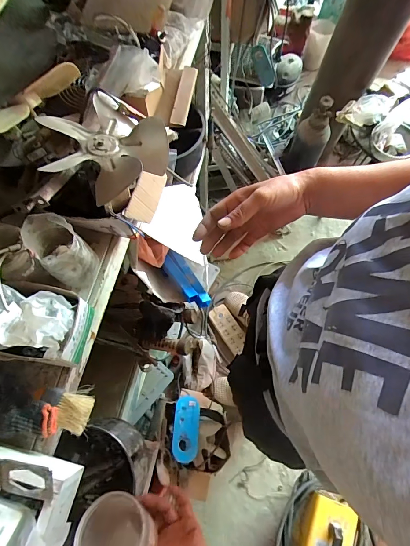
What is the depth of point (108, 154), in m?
0.383
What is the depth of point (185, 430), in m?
0.965
